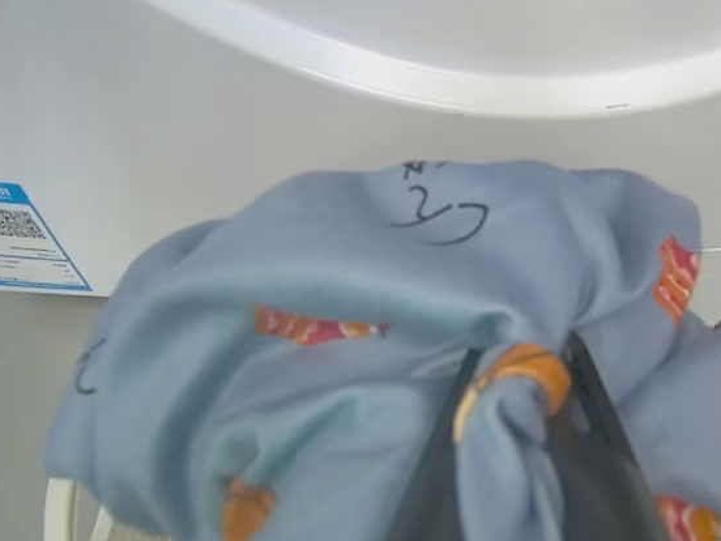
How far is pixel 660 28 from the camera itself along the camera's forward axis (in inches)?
9.94

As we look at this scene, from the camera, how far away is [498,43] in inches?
10.80

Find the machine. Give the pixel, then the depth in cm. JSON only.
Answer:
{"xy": [495, 67], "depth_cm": 28.2}

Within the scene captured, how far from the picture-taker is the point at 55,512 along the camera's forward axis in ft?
0.878

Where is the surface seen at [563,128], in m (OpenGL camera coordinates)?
(0.093, 0.066, -0.289)

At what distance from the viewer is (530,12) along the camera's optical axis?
0.259 meters

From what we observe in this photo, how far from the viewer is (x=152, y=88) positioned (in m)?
0.301

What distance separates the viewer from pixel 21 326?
47.4 cm

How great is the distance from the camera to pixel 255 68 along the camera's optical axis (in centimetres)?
28.5

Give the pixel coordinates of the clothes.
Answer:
(392, 303)

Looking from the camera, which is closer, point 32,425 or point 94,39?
point 94,39

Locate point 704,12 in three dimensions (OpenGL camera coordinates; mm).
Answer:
(142, 109, -241)

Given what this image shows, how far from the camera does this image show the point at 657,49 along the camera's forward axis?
10.25 inches

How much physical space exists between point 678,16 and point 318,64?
15.5 centimetres

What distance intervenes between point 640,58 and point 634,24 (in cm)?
1.7

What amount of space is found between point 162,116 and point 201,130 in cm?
1.6

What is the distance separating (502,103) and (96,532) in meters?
0.235
